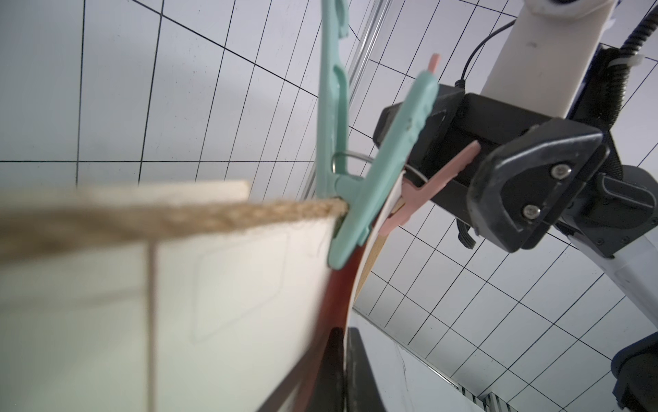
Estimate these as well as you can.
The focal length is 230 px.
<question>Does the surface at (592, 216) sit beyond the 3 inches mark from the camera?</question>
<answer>yes</answer>
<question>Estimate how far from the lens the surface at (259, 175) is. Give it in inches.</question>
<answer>19.4 inches or so.</answer>
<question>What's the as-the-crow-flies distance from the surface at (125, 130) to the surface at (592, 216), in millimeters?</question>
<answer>Looks like 452 millimeters.</answer>
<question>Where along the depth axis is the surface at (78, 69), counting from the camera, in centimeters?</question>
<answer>Looks like 20.9 centimeters.</answer>
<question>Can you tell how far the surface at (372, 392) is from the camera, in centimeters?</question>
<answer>About 6.2 centimeters from the camera.</answer>
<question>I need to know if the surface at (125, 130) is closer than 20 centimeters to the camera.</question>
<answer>no</answer>
